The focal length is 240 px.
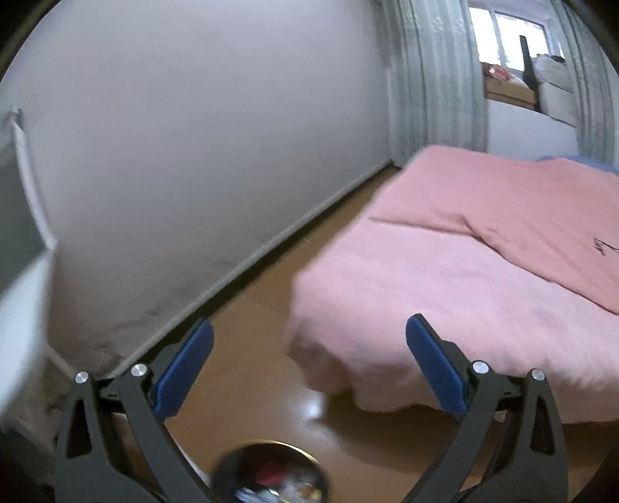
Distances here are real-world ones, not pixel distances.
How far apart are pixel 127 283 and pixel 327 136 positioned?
4.307ft

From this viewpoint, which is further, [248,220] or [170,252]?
[248,220]

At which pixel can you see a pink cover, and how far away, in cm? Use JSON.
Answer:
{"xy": [483, 251], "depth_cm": 44.4}

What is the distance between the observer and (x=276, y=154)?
41.82 inches

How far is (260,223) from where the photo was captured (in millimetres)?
1110

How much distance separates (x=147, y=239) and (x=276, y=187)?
26.03 inches

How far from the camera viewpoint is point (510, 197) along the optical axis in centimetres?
63.6

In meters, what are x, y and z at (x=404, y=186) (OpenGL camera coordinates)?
(0.322, 0.230, -0.746)

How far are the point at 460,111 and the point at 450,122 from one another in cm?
16.8

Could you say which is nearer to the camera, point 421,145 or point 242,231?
point 242,231

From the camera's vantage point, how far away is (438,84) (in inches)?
62.03

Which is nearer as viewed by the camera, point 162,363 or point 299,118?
point 162,363

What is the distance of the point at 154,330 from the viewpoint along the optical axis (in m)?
0.762

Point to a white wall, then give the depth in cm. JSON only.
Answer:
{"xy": [194, 136], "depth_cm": 71.1}

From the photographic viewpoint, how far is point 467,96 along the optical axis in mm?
1478

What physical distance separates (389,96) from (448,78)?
66.4 centimetres

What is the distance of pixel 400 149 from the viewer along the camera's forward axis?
2.173 metres

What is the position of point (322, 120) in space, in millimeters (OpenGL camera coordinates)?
(72, 797, -1256)

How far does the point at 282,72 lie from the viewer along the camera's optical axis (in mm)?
910
